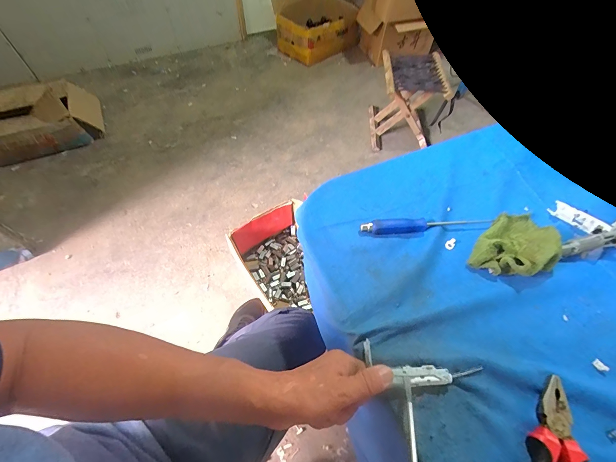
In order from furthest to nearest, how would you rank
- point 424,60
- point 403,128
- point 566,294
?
point 403,128
point 424,60
point 566,294

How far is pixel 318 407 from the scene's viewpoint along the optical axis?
263mm

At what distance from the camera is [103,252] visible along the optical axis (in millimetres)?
1089

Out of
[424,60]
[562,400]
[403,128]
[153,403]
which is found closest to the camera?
[153,403]

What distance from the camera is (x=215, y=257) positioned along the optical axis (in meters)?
1.094

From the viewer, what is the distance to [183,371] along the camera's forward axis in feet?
0.869

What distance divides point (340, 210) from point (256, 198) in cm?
86.7

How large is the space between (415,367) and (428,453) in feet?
0.245

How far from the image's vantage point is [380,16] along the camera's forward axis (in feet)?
5.192

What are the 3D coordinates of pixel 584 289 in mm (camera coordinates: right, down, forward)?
(352, 75, 377)

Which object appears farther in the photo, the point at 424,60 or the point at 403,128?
the point at 403,128

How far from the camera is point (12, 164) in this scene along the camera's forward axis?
1308 millimetres

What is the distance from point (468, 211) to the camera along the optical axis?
0.441 meters

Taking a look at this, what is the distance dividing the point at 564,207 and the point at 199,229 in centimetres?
107.7

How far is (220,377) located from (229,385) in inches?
0.43

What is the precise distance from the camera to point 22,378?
22.8 centimetres

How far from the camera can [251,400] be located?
259 millimetres

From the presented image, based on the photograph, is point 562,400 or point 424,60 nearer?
point 562,400

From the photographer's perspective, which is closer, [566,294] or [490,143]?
[566,294]

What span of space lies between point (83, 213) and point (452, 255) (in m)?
1.467

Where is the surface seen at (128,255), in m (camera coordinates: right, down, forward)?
(-0.659, 0.089, 1.094)

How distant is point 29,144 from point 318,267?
4.920ft

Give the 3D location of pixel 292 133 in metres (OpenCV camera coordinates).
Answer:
(-0.074, -0.482, 1.471)
